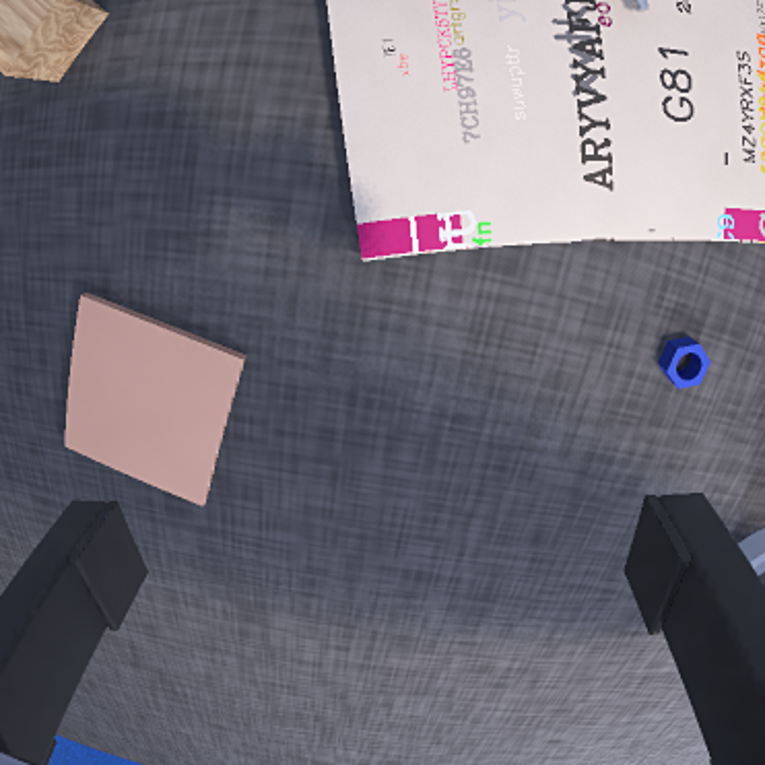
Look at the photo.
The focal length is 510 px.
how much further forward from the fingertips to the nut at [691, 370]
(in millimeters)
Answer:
131 mm
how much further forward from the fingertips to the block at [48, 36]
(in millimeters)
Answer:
107 mm
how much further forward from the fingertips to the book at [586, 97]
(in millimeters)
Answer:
124 mm
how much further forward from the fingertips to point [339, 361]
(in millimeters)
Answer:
132 mm
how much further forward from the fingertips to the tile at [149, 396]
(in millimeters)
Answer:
125 mm
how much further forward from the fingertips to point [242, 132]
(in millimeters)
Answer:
133 mm
